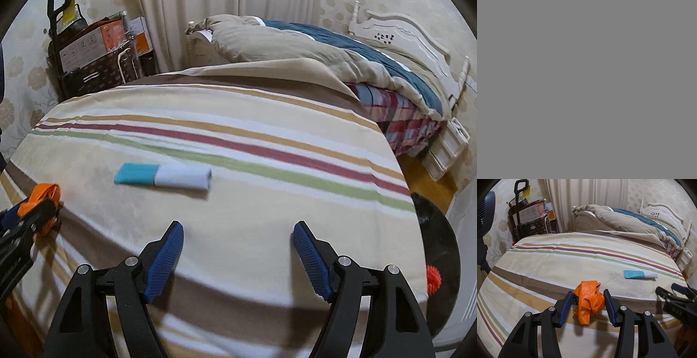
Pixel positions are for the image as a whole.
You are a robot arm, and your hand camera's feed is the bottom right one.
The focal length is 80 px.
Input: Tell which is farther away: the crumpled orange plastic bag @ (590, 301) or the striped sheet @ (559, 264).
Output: The striped sheet
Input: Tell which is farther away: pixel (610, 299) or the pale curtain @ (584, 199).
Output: The pale curtain @ (584, 199)
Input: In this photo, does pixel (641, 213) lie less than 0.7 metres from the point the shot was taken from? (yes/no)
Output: No
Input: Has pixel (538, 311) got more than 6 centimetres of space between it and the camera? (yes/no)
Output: Yes
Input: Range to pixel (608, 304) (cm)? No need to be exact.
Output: 9 centimetres
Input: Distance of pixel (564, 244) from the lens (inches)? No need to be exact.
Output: 10 inches
